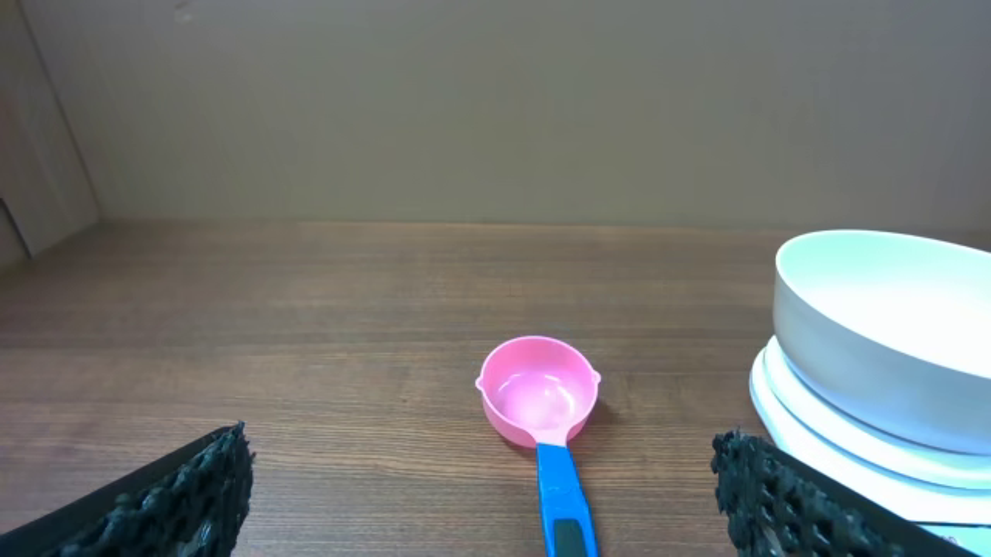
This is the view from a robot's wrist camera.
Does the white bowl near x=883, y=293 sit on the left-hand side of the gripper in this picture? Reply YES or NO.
NO
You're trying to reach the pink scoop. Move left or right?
right
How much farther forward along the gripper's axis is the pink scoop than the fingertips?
0.216 m
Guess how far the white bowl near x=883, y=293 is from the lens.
0.343 m
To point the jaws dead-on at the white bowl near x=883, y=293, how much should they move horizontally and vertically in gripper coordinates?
0.267 m right and 0.087 m down
